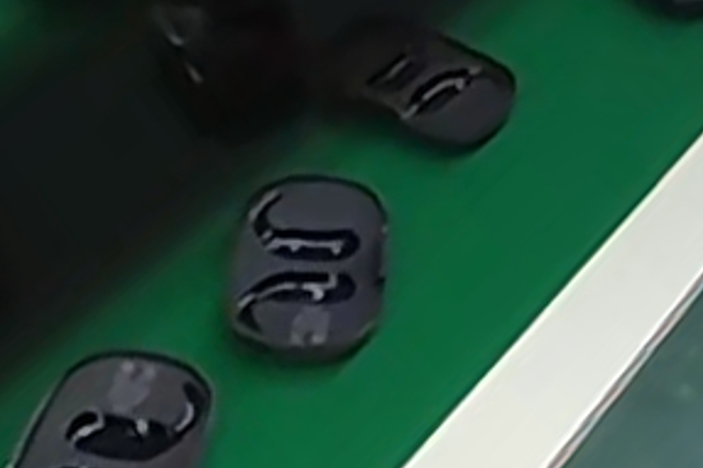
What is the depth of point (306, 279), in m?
0.576
